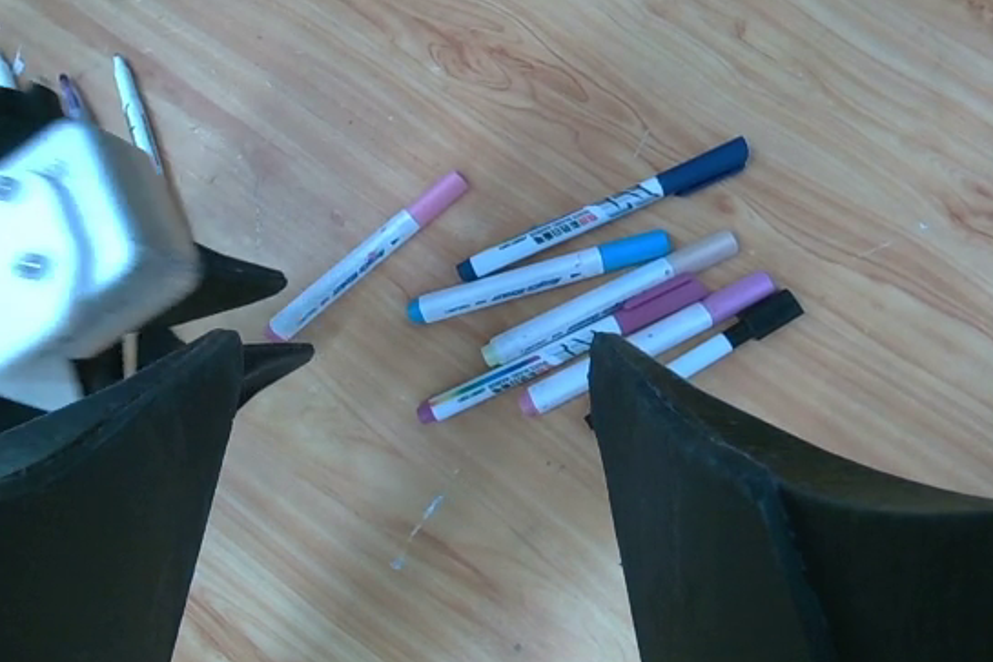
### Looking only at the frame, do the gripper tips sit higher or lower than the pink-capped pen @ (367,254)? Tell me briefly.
The gripper tips are lower in the frame.

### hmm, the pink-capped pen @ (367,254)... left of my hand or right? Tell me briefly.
Relative to the gripper, the pink-capped pen @ (367,254) is on the left.

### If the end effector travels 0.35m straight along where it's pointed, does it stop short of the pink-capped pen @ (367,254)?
no

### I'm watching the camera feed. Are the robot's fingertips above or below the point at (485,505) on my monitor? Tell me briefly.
The robot's fingertips appear above the point at (485,505) in the image.

